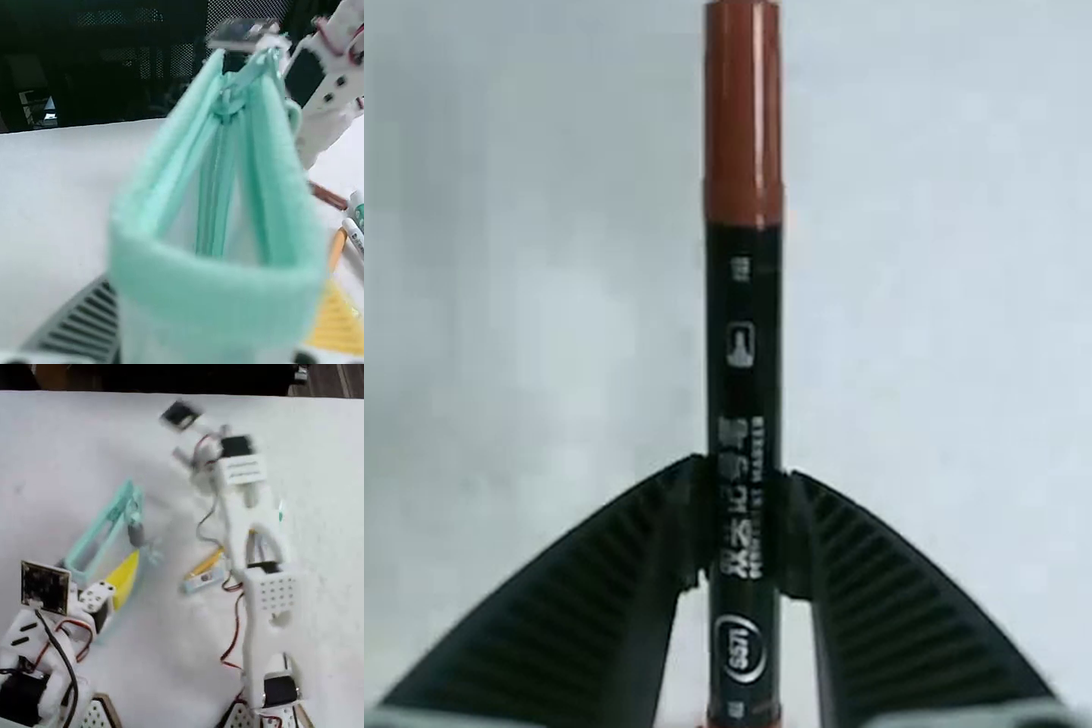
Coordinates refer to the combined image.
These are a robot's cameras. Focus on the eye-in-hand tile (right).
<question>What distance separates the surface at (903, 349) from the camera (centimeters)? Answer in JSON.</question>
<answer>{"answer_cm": 20.0}</answer>
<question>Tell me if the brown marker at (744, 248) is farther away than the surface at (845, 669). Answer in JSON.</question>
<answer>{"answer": true}</answer>
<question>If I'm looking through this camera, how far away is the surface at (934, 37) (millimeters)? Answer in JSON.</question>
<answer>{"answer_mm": 192}</answer>
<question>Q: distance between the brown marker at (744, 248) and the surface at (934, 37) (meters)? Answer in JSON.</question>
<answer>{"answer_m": 0.103}</answer>
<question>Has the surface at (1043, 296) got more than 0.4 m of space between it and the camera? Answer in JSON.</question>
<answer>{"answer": false}</answer>
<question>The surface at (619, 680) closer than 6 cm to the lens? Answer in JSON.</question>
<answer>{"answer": false}</answer>
